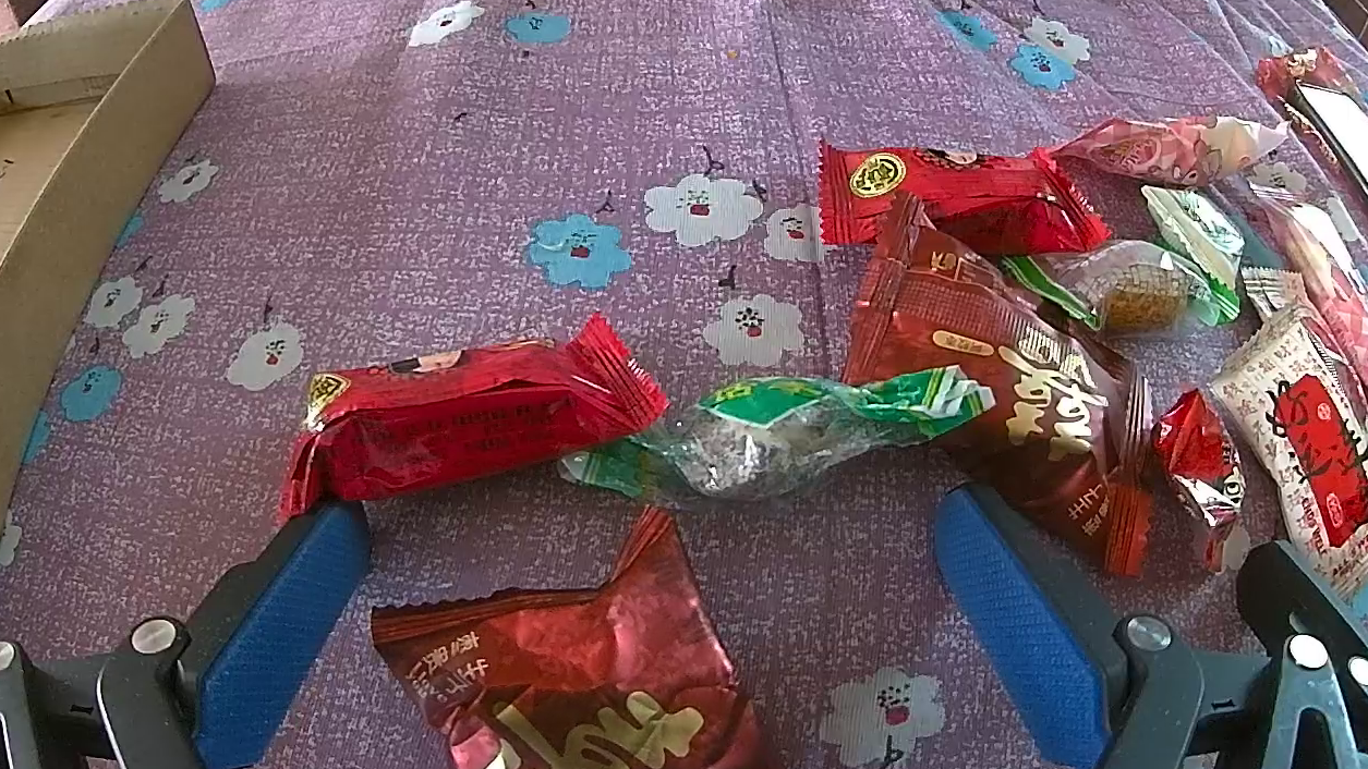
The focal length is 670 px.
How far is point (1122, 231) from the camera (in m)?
0.144
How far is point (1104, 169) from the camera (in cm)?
14.9
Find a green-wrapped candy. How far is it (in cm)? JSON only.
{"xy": [772, 431], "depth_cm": 10.5}
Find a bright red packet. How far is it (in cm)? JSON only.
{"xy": [464, 419], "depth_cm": 10.1}
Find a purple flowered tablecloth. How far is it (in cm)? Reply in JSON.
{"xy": [573, 15], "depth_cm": 20.1}
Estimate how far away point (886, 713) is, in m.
0.090
